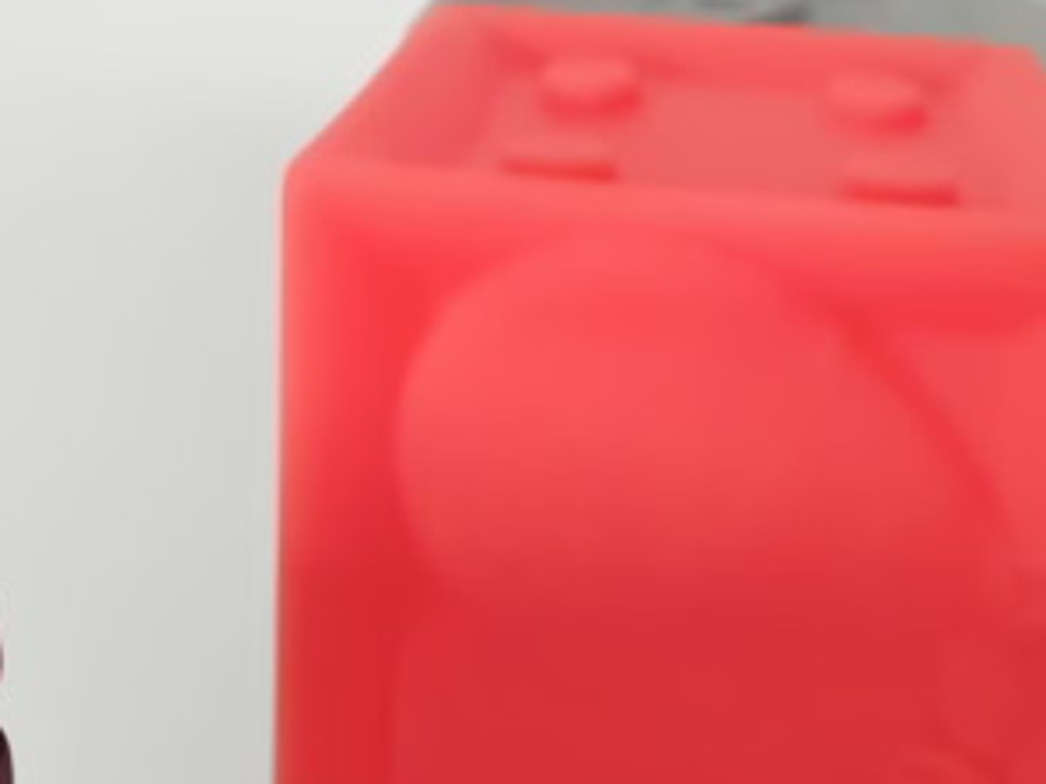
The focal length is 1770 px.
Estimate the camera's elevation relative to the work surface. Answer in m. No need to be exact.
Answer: 0.21
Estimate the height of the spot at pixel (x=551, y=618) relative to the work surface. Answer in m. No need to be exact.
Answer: 0.11
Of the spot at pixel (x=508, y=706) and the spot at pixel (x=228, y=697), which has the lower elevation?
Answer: spot at pixel (x=228, y=697)
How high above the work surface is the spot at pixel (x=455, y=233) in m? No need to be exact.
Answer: 0.11
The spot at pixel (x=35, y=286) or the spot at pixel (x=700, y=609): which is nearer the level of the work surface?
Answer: spot at pixel (x=35, y=286)
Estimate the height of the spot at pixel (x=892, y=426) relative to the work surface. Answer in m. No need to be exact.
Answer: 0.11
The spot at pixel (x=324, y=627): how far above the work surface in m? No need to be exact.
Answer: 0.11
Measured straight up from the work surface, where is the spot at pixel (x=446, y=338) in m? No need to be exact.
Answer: 0.11
